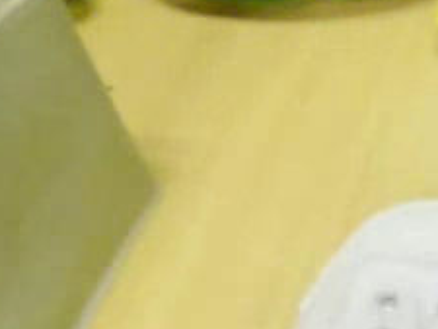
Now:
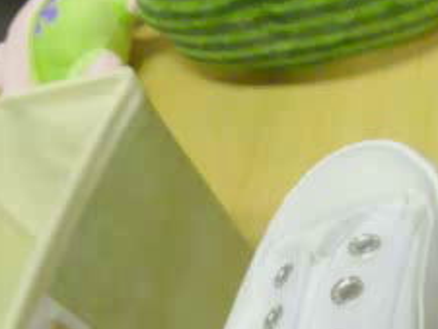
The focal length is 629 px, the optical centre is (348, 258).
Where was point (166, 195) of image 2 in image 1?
[49, 91]
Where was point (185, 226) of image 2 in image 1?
[66, 129]
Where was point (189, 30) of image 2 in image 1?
out of view
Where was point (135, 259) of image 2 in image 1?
out of view
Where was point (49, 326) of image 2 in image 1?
out of view
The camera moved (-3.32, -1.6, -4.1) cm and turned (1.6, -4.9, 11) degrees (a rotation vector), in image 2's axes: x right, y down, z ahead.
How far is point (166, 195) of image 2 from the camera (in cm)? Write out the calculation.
Match in image 1: (49, 91)
Lens distortion: too large to triangulate
Depth ≈ 28.1 cm
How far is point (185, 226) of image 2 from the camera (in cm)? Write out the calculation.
Match in image 1: (66, 129)
Lens distortion: too large to triangulate
Depth ≈ 29.7 cm
